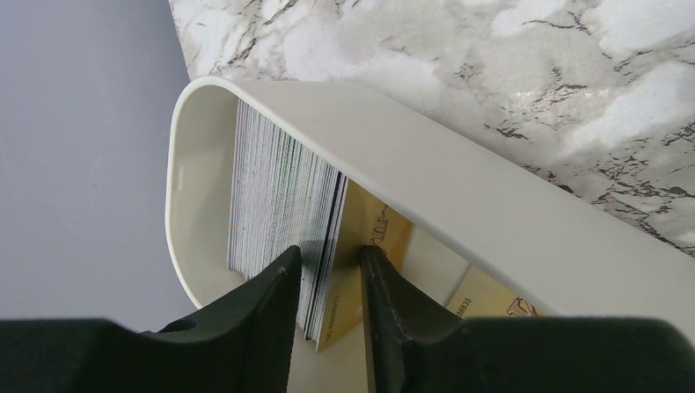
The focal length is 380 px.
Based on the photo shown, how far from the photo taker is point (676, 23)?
0.112 m

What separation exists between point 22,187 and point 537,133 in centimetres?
28.1

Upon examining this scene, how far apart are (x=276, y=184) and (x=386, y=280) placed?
6.1 centimetres

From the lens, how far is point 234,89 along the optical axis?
0.404ft

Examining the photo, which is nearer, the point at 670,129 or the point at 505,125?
the point at 670,129

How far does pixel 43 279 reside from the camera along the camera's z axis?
232 mm

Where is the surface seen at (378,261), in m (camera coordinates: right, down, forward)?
(0.010, 0.021, 0.122)

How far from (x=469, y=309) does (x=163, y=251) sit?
0.230 metres

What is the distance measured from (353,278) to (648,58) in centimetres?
12.2

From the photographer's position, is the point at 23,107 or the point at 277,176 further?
the point at 23,107

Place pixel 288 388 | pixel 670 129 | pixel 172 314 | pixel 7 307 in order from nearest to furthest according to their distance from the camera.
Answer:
pixel 670 129 → pixel 288 388 → pixel 7 307 → pixel 172 314

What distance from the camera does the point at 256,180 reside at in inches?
5.94

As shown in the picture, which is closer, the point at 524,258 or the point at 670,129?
the point at 524,258

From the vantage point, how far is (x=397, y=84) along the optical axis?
0.172 meters

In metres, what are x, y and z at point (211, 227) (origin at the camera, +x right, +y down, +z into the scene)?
(-0.060, 0.014, 0.169)

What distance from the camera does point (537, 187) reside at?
129 millimetres

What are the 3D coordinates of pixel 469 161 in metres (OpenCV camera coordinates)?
(0.042, -0.012, 0.130)

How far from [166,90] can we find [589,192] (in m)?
0.289

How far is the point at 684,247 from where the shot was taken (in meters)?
0.121

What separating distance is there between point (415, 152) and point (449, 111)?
0.163ft

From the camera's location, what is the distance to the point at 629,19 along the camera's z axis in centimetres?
11.8

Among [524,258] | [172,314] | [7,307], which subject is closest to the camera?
[524,258]

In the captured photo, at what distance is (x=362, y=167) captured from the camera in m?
0.100
